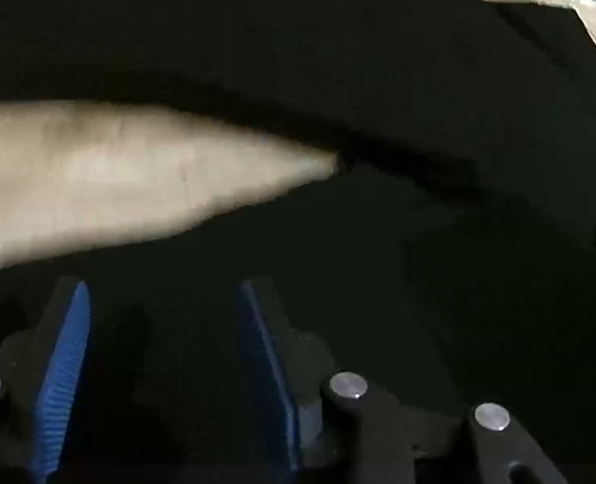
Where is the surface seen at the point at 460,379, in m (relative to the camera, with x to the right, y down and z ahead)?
(0.069, 0.057, 0.192)

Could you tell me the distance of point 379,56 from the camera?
273 millimetres

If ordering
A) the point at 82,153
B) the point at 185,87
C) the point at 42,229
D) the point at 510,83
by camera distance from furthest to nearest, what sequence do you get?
the point at 510,83 > the point at 185,87 > the point at 82,153 > the point at 42,229

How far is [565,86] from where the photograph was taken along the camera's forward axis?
345mm

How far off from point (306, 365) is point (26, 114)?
0.549 ft

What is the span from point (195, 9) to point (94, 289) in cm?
16.0

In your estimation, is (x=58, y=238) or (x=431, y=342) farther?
(x=431, y=342)

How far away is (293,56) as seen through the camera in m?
0.24

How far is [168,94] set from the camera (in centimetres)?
20.8

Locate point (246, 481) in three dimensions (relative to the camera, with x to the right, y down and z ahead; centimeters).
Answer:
(-1.2, 7.9, 14.9)

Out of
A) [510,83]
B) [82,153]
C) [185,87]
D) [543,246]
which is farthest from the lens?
[510,83]

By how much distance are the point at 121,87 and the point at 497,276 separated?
7.64 inches

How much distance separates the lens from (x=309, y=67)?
0.804ft

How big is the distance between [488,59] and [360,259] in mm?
206

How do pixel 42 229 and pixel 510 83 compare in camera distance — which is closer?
pixel 42 229

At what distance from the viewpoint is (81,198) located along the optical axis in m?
0.18

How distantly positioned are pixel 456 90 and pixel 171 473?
0.25 meters

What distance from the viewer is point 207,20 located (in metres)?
0.23

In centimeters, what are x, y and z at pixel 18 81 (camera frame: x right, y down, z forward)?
(-12.2, -7.0, 18.5)

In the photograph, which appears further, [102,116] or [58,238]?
[102,116]

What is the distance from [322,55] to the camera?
0.25m

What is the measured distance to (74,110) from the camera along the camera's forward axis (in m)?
0.20

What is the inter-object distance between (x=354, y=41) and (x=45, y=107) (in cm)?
17.5
